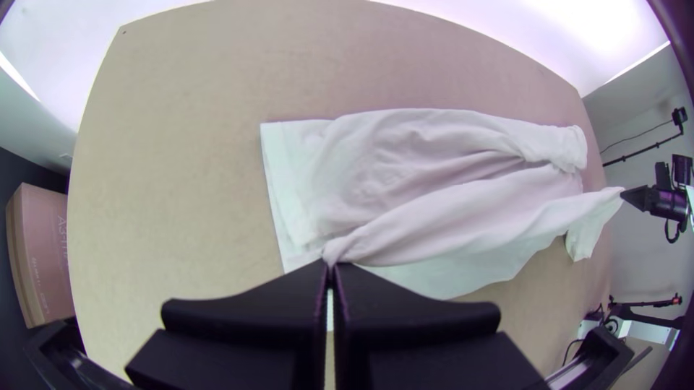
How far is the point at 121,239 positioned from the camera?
0.194 meters

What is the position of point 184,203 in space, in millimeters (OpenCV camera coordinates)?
(-143, 5, 215)

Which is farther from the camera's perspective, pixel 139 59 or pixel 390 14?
pixel 390 14

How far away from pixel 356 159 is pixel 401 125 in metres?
0.071

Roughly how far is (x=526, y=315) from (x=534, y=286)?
4.7 centimetres

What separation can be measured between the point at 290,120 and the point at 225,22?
0.192 m

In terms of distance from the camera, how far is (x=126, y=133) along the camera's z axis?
0.212m

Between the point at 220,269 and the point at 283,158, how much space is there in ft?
0.399

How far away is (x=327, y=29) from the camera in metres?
0.282

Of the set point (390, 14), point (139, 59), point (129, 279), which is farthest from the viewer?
point (390, 14)

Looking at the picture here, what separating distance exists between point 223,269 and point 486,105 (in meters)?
0.413

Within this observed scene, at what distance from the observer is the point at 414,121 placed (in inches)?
10.43

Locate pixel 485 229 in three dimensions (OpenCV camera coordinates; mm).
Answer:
(127, 26, 176)

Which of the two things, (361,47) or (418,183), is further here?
(361,47)

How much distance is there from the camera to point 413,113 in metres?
0.269

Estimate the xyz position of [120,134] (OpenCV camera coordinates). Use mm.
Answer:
(-250, -75, 210)

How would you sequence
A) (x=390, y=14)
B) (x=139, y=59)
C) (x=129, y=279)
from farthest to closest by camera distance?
(x=390, y=14) > (x=139, y=59) > (x=129, y=279)

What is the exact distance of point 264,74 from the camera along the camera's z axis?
25.4 centimetres

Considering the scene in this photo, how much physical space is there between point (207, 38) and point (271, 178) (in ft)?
0.721

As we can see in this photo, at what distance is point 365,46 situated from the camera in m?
0.287

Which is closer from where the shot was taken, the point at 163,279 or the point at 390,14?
the point at 163,279

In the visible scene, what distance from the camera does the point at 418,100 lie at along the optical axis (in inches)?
11.21

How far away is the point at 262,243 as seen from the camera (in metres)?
0.222
